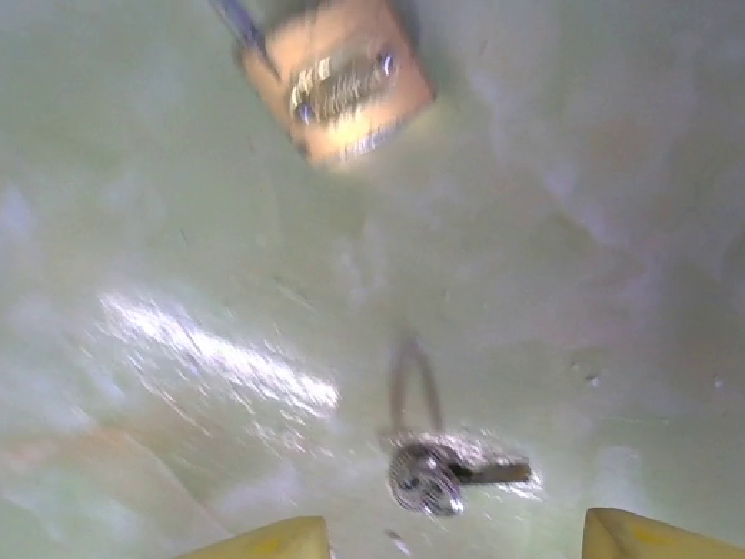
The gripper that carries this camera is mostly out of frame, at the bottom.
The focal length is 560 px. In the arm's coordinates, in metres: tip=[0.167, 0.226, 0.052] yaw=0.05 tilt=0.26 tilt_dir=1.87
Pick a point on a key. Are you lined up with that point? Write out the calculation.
Key: at (439, 475)
Going straight down, the gripper lands at: (466, 441)
Error right in the picture ≈ -0.006 m
Error up in the picture ≈ -0.009 m
Picture right, in the arm's axes = (cos(yaw), sin(yaw)) = (cos(0.05), sin(0.05)) = (0.999, 0.050)
Picture up, in the arm's axes = (-sin(yaw), cos(yaw)) = (-0.050, 0.999)
Move = error right × picture right + error up × picture up = -0.006 × (0.999, 0.050) + (-0.009) × (-0.050, 0.999) = (-0.006, -0.009) m
Goal = tip + move = (0.167, 0.226) + (-0.006, -0.009) = (0.161, 0.217) m
Length of the move = √((-0.006)² + (-0.009)²) = 0.011 m
Lined up (within 0.02 m)? 0.011 < 0.02, so yes
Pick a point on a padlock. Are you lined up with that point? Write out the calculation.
Padlock: at (339, 82)
Going straight down, the gripper lands at: (466, 441)
Error right in the picture ≈ -0.020 m
Error up in the picture ≈ 0.078 m
Picture right, in the arm's axes = (cos(yaw), sin(yaw)) = (cos(0.05), sin(0.05)) = (0.999, 0.050)
Picture up, in the arm's axes = (-sin(yaw), cos(yaw)) = (-0.050, 0.999)
Move = error right × picture right + error up × picture up = -0.020 × (0.999, 0.050) + 0.078 × (-0.050, 0.999) = (-0.024, 0.077) m
Goal = tip + move = (0.167, 0.226) + (-0.024, 0.077) = (0.143, 0.303) m
Length of the move = √((-0.024)² + 0.077²) = 0.081 m
Lined up (within 0.02 m)? 0.081 ≥ 0.02, so no
